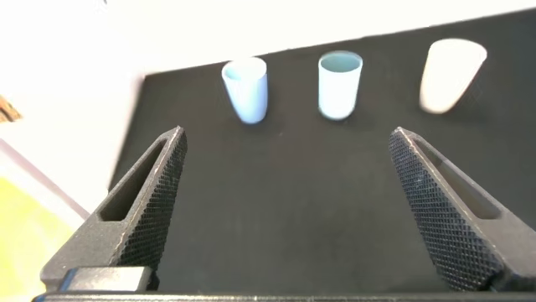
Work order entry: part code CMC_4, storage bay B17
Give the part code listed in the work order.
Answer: CMC_4
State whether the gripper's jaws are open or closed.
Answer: The gripper's jaws are open.
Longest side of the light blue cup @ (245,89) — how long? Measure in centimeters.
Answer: 11.9 centimeters
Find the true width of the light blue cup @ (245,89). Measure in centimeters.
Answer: 7.0 centimeters
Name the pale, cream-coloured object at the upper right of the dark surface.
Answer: a cup
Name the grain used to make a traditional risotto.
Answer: rice
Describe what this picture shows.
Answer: Two textured gripper fingers reach over a black surface where three pale cups stand in a row near the far edge.
